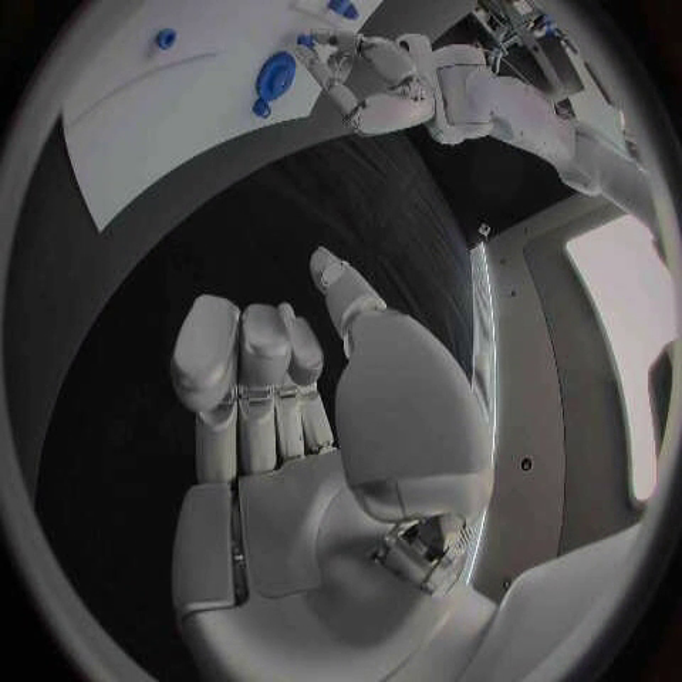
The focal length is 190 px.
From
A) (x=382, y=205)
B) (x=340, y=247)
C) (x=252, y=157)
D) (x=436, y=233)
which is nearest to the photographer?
(x=252, y=157)

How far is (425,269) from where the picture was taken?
1364mm

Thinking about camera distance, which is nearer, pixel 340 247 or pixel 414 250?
pixel 340 247

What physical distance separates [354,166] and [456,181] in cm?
220.0

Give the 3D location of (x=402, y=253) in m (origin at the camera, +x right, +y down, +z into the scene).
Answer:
(0.459, -0.469, 1.196)

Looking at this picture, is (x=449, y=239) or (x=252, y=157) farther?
(x=449, y=239)

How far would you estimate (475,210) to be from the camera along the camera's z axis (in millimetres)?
2195

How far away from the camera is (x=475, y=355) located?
1.76 metres

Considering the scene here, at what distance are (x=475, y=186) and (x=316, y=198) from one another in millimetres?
2721

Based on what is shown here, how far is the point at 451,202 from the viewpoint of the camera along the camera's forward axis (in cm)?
234.7

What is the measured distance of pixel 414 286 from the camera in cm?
121.2

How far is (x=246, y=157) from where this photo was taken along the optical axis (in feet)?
0.82

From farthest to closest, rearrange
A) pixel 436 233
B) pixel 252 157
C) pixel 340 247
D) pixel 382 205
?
pixel 436 233 > pixel 382 205 > pixel 340 247 > pixel 252 157

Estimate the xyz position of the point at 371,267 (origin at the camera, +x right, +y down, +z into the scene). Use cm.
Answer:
(19.4, -30.8, 97.8)

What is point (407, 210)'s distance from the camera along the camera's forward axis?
136.1 cm

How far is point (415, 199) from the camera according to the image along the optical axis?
153.0cm

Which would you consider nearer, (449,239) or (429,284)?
(429,284)

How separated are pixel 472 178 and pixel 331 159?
8.024ft

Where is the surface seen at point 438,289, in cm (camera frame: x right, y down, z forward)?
(86.9, -34.4, 144.9)

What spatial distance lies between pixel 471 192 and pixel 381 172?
1969mm

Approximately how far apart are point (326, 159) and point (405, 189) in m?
0.90

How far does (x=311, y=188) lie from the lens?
2.691 feet

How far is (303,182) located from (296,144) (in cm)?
50.2
